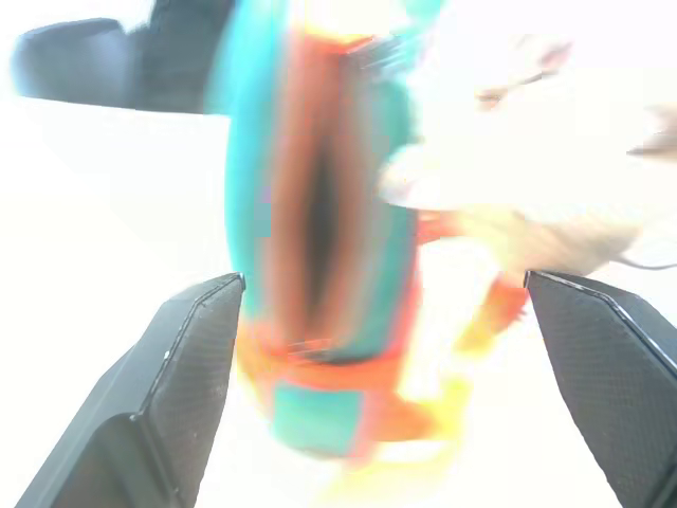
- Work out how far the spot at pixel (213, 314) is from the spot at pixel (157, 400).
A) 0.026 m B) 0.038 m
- A
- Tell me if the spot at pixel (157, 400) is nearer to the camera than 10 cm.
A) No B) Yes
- B
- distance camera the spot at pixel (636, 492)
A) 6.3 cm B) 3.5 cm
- A
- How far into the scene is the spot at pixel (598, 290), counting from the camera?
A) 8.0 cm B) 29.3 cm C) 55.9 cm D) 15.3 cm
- A
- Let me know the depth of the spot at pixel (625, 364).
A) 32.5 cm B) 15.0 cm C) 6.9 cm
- C
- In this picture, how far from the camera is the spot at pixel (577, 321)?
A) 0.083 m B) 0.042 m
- A
